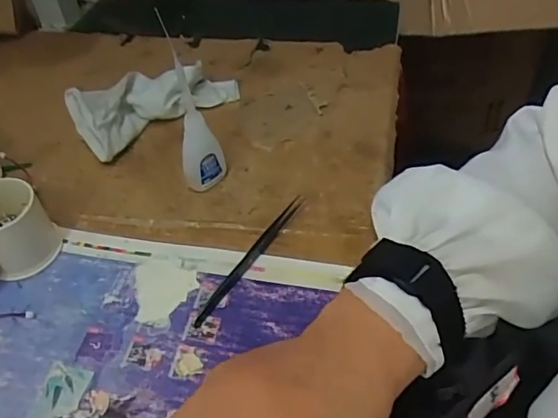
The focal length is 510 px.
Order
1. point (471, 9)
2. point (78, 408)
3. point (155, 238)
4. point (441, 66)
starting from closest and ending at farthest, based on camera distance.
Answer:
point (78, 408) → point (155, 238) → point (471, 9) → point (441, 66)

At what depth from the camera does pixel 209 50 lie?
55.6cm

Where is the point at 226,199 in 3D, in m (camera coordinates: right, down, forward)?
(-0.041, -0.008, 0.397)

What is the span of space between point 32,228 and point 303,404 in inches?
9.79

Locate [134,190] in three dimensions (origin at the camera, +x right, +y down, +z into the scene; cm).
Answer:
(-11.8, -1.5, 41.0)

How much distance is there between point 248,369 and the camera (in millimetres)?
214

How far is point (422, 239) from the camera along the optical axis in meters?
0.282

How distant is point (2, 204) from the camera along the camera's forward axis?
0.356 m

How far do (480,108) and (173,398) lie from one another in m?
1.354

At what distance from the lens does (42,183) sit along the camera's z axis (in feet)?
1.368

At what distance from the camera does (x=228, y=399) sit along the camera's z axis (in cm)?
20.6

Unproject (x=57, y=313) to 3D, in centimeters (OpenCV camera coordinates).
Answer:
(-14.6, 6.9, 32.9)

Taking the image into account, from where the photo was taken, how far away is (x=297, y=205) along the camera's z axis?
38.2 cm

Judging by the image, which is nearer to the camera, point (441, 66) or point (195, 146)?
point (195, 146)

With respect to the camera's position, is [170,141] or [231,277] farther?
[170,141]

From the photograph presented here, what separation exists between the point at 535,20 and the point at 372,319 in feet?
3.279

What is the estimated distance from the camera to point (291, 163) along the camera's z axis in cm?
42.4

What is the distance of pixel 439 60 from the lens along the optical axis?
4.326 feet

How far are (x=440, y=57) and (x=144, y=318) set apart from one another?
119.3cm

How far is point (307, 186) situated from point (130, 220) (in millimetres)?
140

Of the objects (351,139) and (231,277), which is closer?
(231,277)

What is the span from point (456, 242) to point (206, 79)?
31.5 cm

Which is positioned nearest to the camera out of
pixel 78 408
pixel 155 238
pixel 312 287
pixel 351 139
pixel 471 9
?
pixel 78 408
